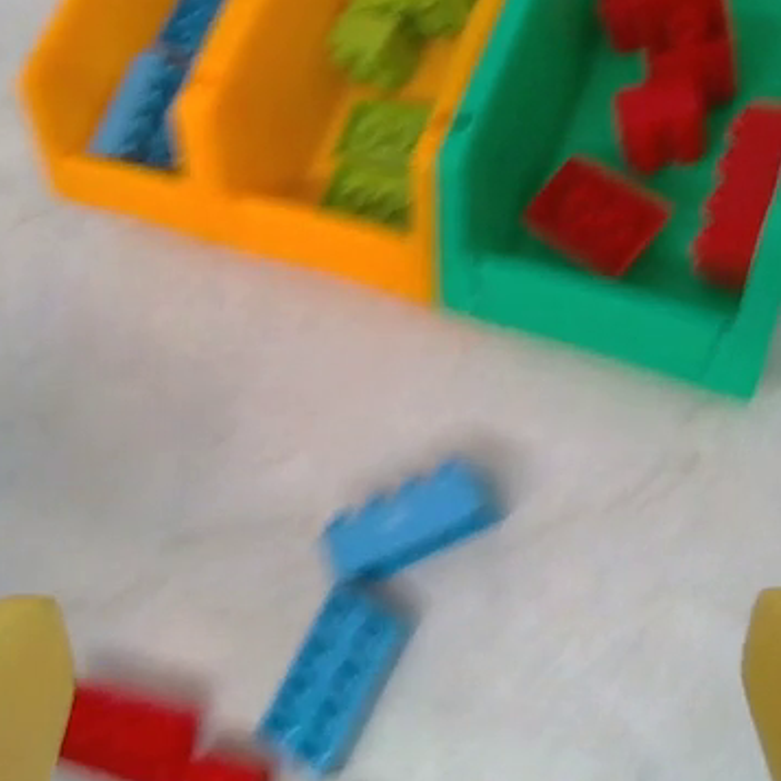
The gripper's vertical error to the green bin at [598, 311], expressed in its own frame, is 6.0 centimeters down.
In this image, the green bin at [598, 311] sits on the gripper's right.
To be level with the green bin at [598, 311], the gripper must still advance 20.3 centimeters.
